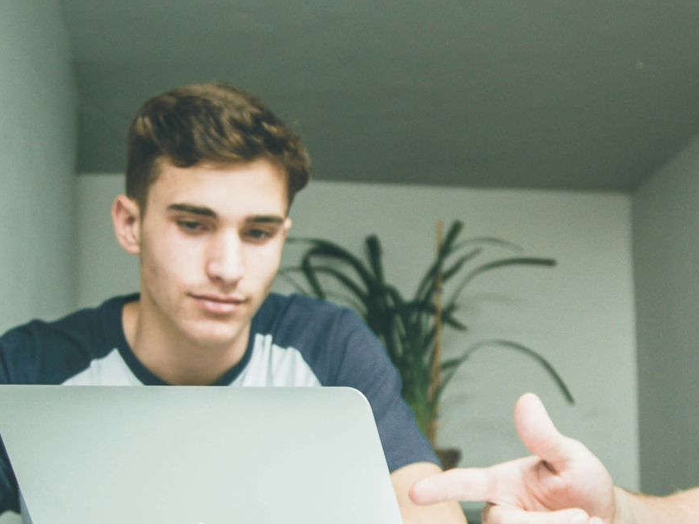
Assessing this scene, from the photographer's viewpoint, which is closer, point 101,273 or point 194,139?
point 194,139

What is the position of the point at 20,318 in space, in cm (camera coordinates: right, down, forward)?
(-85, 15, 295)

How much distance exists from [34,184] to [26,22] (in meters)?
0.48

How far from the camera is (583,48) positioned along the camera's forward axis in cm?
337

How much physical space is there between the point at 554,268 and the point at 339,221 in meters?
0.98

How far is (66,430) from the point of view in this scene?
83 cm

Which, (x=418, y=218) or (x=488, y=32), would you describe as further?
(x=418, y=218)

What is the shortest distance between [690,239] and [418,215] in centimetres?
122

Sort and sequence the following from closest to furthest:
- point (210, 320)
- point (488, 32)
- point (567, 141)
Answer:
point (210, 320) → point (488, 32) → point (567, 141)

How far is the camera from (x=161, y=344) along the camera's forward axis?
6.61 feet

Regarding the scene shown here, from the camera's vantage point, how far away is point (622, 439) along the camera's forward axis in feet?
14.9

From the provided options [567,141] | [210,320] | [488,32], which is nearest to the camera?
[210,320]

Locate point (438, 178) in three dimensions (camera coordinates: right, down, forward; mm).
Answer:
(382, -358, 4496)

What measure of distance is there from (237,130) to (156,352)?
1.44 ft

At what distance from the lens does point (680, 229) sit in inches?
158

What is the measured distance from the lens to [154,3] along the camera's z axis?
10.6 ft

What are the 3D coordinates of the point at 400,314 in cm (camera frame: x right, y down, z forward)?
(21, 21, 418)

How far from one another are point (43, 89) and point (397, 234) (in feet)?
5.88

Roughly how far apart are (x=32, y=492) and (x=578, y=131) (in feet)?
11.2

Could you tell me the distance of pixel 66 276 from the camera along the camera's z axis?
13.2 feet

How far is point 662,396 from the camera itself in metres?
4.20

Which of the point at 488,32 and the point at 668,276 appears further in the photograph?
the point at 668,276

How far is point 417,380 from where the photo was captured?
13.6ft
